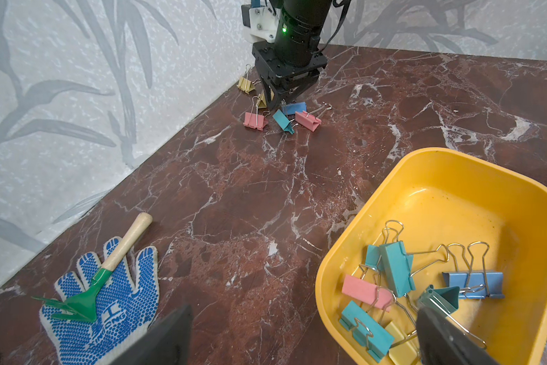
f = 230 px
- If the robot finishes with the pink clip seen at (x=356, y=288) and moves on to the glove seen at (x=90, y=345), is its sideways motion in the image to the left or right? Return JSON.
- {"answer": "left"}
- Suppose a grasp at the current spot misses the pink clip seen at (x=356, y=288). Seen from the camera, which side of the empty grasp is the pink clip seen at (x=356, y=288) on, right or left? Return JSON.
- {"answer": "right"}
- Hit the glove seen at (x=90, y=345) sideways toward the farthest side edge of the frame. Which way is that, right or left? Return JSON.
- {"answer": "right"}
